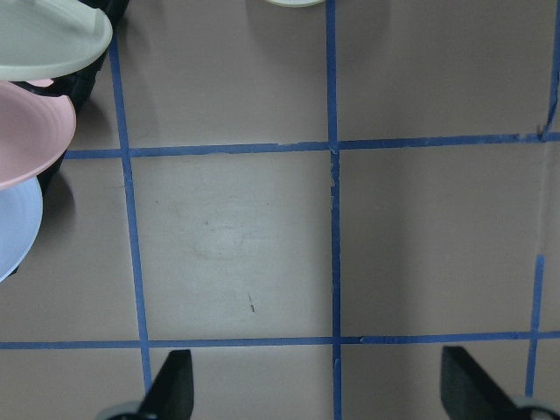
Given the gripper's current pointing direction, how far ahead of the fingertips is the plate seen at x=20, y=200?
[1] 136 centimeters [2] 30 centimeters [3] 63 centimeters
[2] 30 centimeters
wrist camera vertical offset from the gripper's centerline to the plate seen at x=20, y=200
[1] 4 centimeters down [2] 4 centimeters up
[2] 4 centimeters up
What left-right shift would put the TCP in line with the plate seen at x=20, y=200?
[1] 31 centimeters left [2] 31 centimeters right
[1] 31 centimeters left
